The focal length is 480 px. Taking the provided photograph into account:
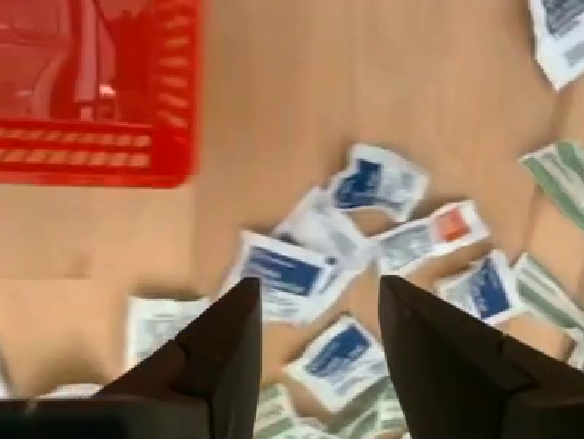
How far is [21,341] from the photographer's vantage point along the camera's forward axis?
223 mm

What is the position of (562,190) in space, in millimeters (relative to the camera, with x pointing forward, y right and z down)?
(266, 148, -16)

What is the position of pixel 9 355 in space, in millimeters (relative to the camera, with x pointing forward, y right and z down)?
(224, -136, 65)

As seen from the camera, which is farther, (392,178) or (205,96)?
(392,178)

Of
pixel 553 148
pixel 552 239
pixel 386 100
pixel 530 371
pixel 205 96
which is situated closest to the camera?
pixel 530 371

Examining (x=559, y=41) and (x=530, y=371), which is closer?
(x=530, y=371)

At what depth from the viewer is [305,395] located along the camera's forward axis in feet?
0.886

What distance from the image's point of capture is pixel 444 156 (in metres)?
0.247

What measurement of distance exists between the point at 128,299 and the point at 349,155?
128 millimetres

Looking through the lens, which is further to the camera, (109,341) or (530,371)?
(109,341)

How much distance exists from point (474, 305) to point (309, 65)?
16.4cm

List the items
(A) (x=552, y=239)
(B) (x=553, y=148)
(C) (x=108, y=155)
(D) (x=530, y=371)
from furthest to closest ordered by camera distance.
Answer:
(A) (x=552, y=239) > (B) (x=553, y=148) > (C) (x=108, y=155) > (D) (x=530, y=371)

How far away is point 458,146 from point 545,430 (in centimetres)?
21.2

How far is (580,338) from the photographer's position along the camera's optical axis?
302 mm

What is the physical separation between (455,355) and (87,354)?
21.1 cm

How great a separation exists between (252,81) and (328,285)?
0.109 metres

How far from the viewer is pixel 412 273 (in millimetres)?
263

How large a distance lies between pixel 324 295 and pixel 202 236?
7.1 centimetres

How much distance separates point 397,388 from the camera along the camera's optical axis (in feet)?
0.313

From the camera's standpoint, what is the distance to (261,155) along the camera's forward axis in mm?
224

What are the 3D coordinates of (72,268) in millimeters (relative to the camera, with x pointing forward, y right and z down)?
(219, -102, 23)

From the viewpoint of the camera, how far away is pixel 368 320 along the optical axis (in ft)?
0.872

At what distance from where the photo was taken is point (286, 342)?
10.15 inches
